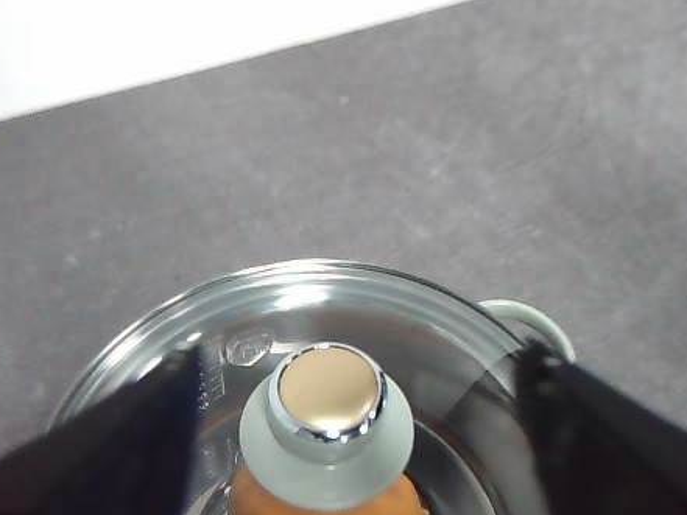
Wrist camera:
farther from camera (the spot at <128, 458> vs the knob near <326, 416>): knob near <326, 416>
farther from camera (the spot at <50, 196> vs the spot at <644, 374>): spot at <50, 196>
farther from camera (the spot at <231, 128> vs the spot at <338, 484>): spot at <231, 128>
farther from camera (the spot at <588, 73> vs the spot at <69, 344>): spot at <588, 73>
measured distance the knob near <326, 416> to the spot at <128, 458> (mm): 177
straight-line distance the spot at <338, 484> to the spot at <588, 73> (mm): 691
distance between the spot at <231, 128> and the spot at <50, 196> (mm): 185
